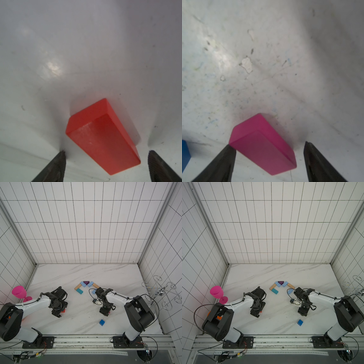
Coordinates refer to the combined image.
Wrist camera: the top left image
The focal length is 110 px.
Specify the displacement of the fingertips to the red block located at (103, 139), resolved along the gripper's left-right, up-down and forward-back axes. (Unit: centimetres) Answer: 0 centimetres right; 3 centimetres up; 1 centimetre back
